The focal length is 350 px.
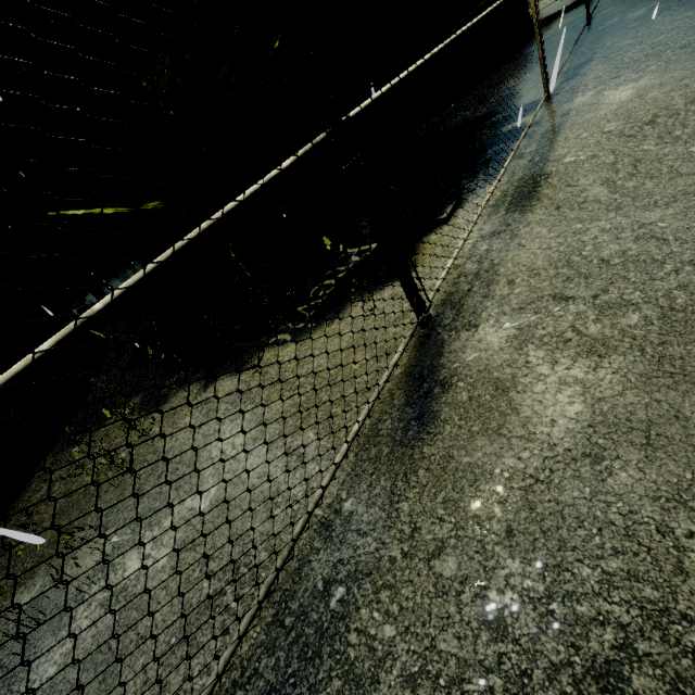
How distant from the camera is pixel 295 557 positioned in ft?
6.00

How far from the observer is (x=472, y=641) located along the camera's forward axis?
4.22 feet

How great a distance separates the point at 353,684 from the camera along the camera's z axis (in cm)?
134

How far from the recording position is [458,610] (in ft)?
4.47

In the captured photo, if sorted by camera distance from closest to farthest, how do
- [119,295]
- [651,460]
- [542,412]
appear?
[119,295], [651,460], [542,412]

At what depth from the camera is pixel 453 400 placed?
209cm

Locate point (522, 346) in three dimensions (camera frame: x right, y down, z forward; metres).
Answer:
(1.08, 0.00, 2.14)

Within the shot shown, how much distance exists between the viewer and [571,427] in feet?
5.45

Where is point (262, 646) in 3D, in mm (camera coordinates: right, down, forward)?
(-390, 1368, 1589)

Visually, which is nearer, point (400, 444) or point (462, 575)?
point (462, 575)

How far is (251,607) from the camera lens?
1.59 m

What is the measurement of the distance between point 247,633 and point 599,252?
3195mm

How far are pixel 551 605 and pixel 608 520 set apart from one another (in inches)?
15.4

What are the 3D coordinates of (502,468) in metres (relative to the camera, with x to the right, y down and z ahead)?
(0.74, 0.58, 1.67)

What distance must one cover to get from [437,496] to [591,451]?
719 millimetres

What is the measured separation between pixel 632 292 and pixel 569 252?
0.73 m

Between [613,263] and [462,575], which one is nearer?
[462,575]

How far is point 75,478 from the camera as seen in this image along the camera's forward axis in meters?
3.76

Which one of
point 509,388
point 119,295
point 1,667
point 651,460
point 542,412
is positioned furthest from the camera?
point 1,667

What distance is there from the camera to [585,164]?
3.55 metres

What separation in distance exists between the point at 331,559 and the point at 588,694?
3.45 feet

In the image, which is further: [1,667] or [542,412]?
[1,667]

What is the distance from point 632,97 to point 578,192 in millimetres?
1878
